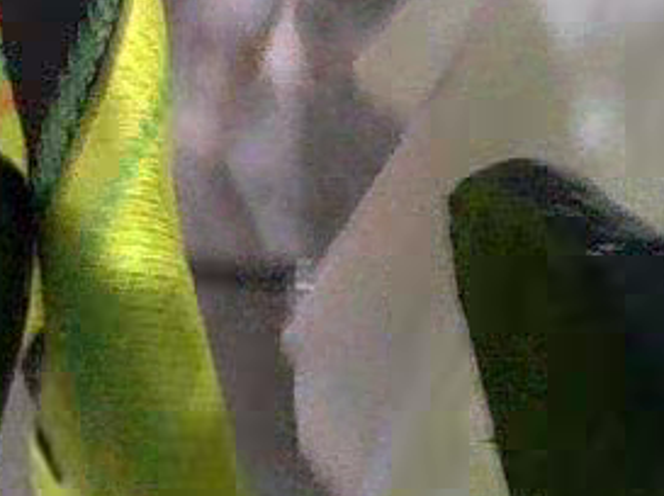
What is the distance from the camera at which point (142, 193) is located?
0.088 m

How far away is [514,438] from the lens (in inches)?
3.71

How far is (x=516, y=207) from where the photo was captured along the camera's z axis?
0.093 metres

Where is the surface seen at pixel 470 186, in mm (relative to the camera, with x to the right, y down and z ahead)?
(13, -6, 100)

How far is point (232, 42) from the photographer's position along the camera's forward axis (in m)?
1.028

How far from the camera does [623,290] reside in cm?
7.8

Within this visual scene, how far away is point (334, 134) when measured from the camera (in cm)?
99.7

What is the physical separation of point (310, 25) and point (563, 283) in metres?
1.010

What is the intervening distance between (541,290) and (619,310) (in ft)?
0.034

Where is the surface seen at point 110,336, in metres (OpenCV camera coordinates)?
(-0.020, 0.008, 0.088)

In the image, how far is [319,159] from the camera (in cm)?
97.9

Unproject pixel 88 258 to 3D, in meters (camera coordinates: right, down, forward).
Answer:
(-0.022, 0.001, 0.088)

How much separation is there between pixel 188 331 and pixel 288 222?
2.792 feet

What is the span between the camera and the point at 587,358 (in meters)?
0.079

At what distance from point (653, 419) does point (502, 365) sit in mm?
25

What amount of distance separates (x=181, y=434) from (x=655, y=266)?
42mm

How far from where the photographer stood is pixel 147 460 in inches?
3.55

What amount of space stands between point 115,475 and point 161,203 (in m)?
0.026
